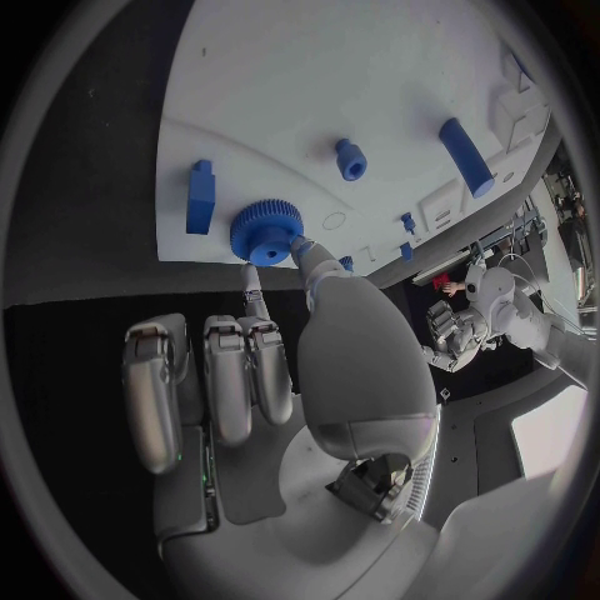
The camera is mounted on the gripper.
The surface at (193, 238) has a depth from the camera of 0.113 m.
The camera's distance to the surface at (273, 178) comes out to 0.092 m.
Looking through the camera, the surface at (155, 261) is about 0.125 m away.
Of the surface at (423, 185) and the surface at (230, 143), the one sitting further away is the surface at (423, 185).
